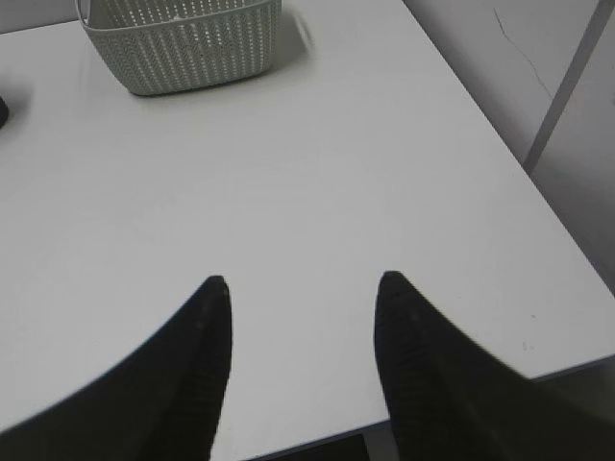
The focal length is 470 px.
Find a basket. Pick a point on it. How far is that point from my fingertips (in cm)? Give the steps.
Where the fingertips would meet: pixel (305, 311), depth ≈ 12.1 cm
Basket: pixel (160, 47), depth ≈ 44.8 cm
Ahead = object depth − fingertip depth = 44.8 − 12.1 = 32.7 cm
Right of the fingertips ≈ -13.9 cm
Down from the fingertips ≈ -18.2 cm
Distance = √(ahead² + right² + down²) = √(32.7² + (-13.9)² + (-18.2)²) = 39.9 cm
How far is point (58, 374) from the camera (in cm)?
32.6
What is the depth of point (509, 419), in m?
0.063
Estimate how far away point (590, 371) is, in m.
0.324
